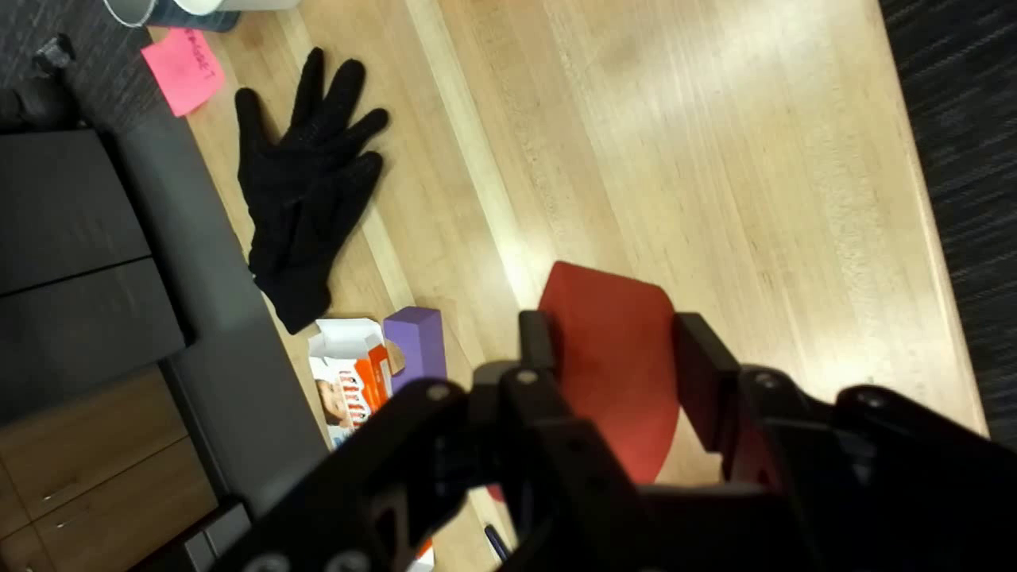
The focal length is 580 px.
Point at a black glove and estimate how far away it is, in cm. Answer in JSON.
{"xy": [298, 199], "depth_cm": 51.4}
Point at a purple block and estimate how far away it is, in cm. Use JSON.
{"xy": [428, 342], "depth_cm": 51.9}
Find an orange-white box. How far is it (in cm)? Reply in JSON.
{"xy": [353, 380], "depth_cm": 57.7}
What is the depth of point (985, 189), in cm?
110.7
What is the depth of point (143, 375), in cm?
248.4
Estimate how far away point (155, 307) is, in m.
2.42
